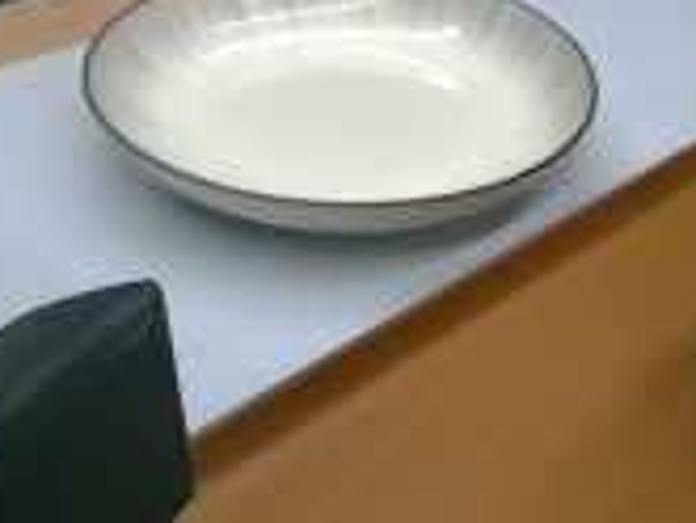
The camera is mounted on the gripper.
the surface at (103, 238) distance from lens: 323 mm.
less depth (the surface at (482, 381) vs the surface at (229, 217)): The surface at (482, 381).
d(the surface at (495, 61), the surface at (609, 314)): 150 mm.
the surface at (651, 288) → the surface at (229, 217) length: 145 mm.
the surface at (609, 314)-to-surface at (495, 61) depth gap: 110 mm.
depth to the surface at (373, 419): 251 mm.
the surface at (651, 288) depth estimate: 290 mm.
